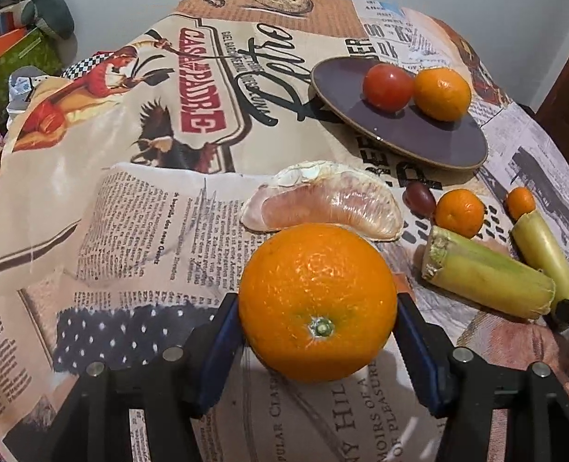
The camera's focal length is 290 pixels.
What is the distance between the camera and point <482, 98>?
31.2 centimeters
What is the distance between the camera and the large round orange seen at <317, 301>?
8.9 centimeters
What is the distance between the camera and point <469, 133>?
24.8 centimeters
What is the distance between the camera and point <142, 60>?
26.2 centimeters
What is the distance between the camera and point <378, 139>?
19.3 centimeters
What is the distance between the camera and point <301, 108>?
24.2 centimeters
